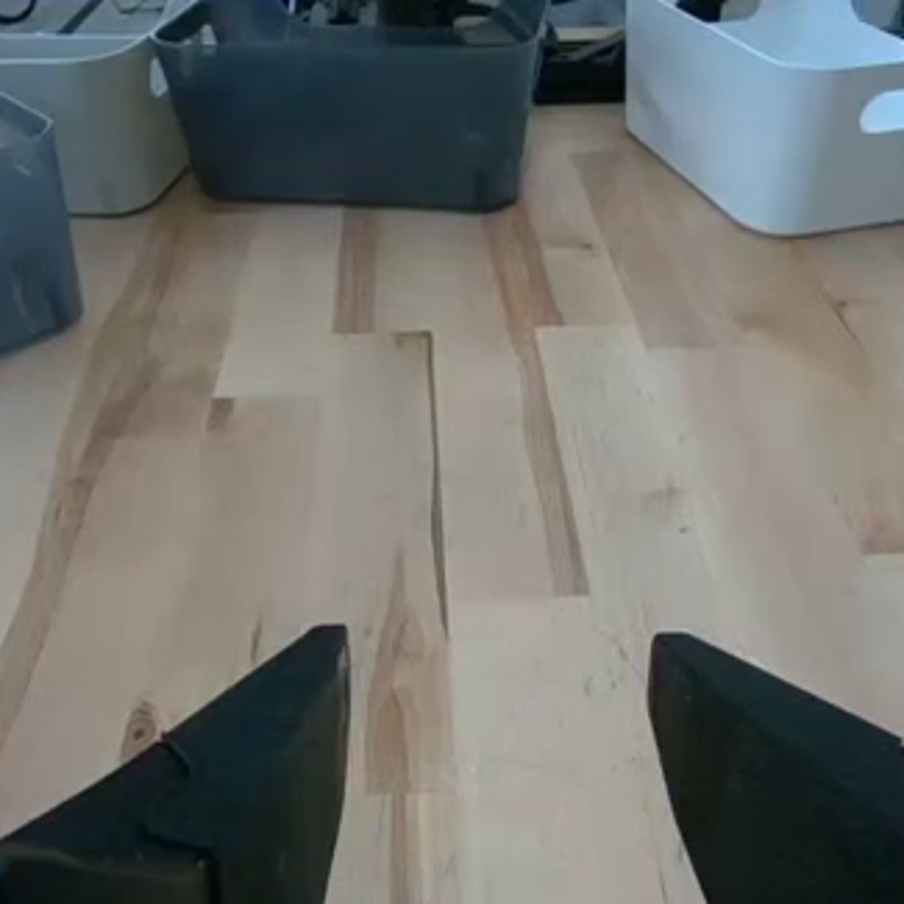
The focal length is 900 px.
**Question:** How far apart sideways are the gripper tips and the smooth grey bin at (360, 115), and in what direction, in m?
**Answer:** Approximately 0.040 metres to the left.

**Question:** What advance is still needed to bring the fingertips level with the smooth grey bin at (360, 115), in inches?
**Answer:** The smooth grey bin at (360, 115) is 14.9 inches ahead.

